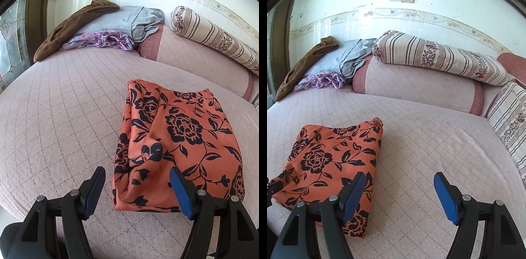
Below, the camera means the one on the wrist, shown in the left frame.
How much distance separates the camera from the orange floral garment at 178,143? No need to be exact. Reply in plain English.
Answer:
Around 7 inches.
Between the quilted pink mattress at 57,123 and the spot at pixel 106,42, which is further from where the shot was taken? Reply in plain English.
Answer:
I'd go with the spot at pixel 106,42.
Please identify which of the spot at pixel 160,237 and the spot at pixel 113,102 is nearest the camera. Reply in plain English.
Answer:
It's the spot at pixel 160,237.
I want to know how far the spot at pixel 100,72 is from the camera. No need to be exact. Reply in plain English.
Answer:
I'd estimate 15 inches.
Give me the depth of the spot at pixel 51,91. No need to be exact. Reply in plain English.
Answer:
About 11 inches from the camera.
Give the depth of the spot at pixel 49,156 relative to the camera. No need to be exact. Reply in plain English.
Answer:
Approximately 7 inches.
